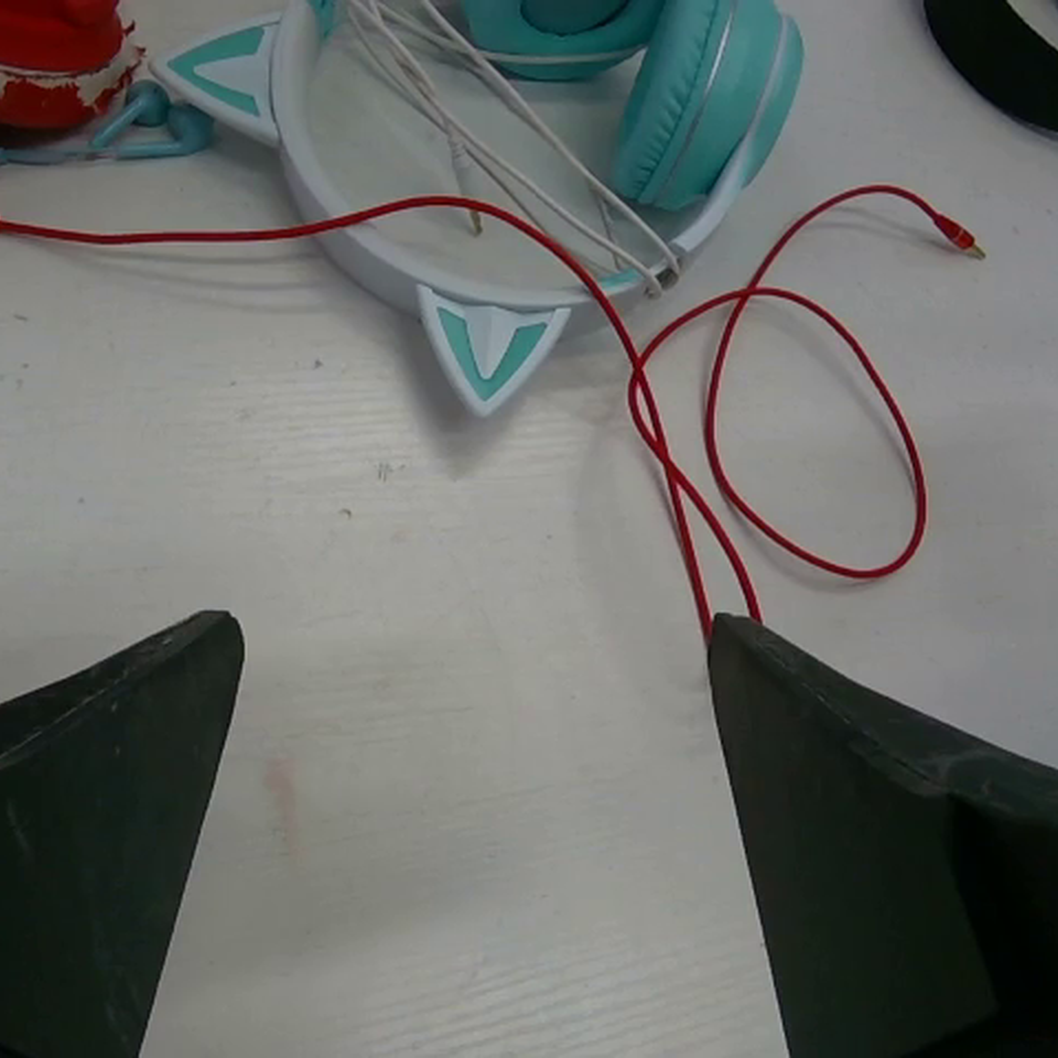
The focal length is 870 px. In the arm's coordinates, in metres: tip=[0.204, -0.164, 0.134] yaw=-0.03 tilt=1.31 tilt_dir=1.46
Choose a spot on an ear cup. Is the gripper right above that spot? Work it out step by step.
Ear cup: at (717, 60)
Spot straight below the gripper: (367, 752)
Offset right in the picture ≈ 0.094 m
Offset up in the picture ≈ 0.228 m
Picture right, in the arm's axes = (cos(yaw), sin(yaw)) = (cos(-0.03), sin(-0.03)) = (1.000, -0.030)
Picture up, in the arm's axes = (-sin(yaw), cos(yaw)) = (0.030, 1.000)
Move = offset right · picture right + offset up · picture up = 0.094 · (1.000, -0.030) + 0.228 · (0.030, 1.000) = (0.101, 0.225) m
Target = tip + move = (0.204, -0.164) + (0.101, 0.225) = (0.305, 0.061) m
Distance to move = √(0.101² + 0.225²) = 0.247 m
Lined up (within 0.02 m)? 0.247 ≥ 0.02, so no
